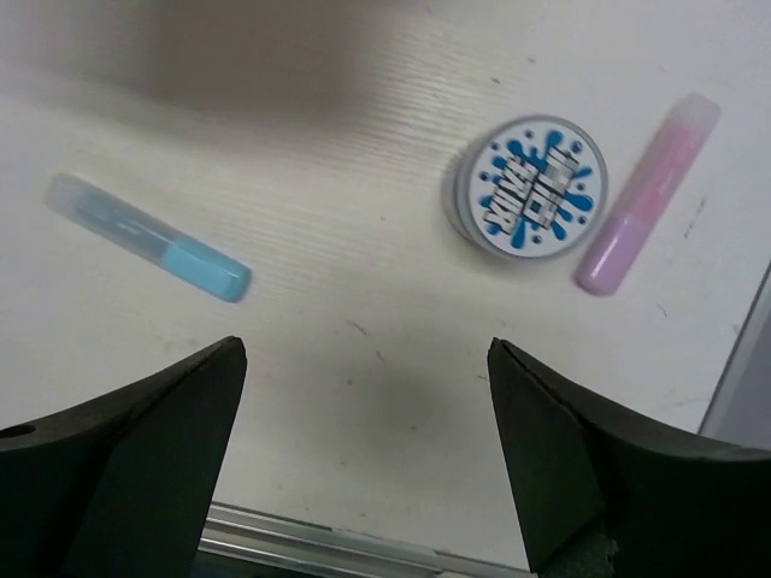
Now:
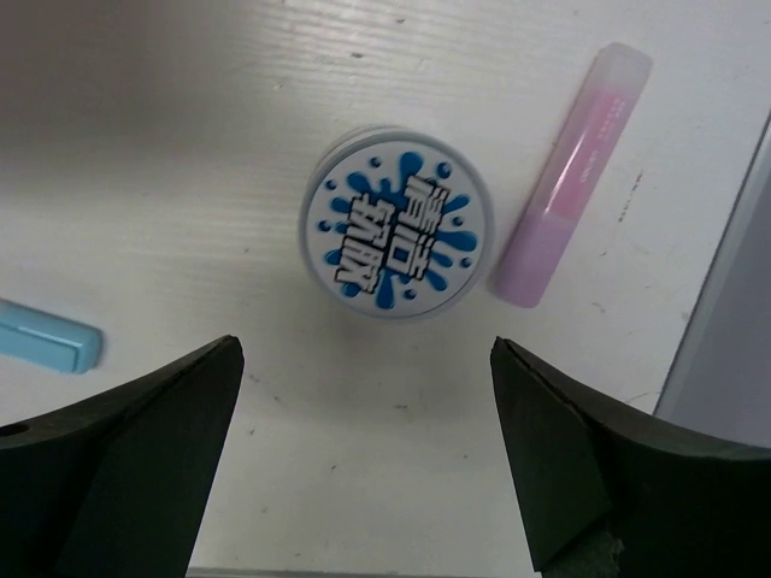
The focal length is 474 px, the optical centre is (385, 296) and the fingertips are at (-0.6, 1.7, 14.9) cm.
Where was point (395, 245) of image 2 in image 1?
[532, 198]
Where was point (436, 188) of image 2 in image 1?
[569, 159]
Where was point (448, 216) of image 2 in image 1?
[575, 181]
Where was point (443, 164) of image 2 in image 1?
[577, 142]
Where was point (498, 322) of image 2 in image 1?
[574, 306]
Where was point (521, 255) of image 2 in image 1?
[603, 251]
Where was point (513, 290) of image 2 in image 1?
[593, 279]
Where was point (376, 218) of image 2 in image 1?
[522, 176]
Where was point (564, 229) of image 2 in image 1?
[642, 231]
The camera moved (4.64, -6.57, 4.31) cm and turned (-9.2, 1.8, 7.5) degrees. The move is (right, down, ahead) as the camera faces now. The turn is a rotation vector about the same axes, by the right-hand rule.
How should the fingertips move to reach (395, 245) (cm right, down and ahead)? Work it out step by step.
Same point in image 1: (532, 198)
Lens distortion: small
Without the rotation = (532, 198) rotated by (9.2, -1.8, -7.5) degrees = (503, 98)
Shift in y = 98 − 245 = -147 px
Pixels from centre = 98 − 296 = -198 px
Depth = (focal length × move down − pixels from centre × move ahead) / shift = (474 × (-6.57) − (-198) × 4.31) / (-147) = (-3114.18 − (-853.38)) / (-147) = -2260.8 / (-147) = 15.4 cm
Right of the camera = (x − centre x) × depth / focal length = (395 − 385) × 15.4 / 474 = 0.3 cm
Down from the camera = (y − centre y) × depth / focal length = (245 − 296) × 15.4 / 474 = -1.7 cm
From the fingertips = (right, down, depth) − fingertips = (0.3, -1.7, 15.4) − (-0.6, 1.7, 14.9) = (0.9, -3.4, 0.5) cm
Is that point where the fingertips would close? no
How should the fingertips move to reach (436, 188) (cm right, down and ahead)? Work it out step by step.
Same point in image 1: (569, 159)
Lens distortion: small
Without the rotation = (569, 159) rotated by (9.2, -1.8, -7.5) degrees = (538, 50)
Shift in y = 50 − 188 = -138 px
Pixels from centre = 50 − 296 = -246 px
Depth = (focal length × move down − pixels from centre × move ahead) / shift = (474 × (-6.57) − (-246) × 4.31) / (-138) = (-3114.18 − (-1060.26)) / (-138) = -2053.92 / (-138) = 14.9 cm
Right of the camera = (x − centre x) × depth / focal length = (436 − 385) × 14.9 / 474 = 1.6 cm
Down from the camera = (y − centre y) × depth / focal length = (188 − 296) × 14.9 / 474 = -3.4 cm
From the fingertips = (right, down, depth) − fingertips = (1.6, -3.4, 14.9) − (-0.6, 1.7, 14.9) = (2.2, -5.1, 0.0) cm
Is that point where the fingertips would close? no
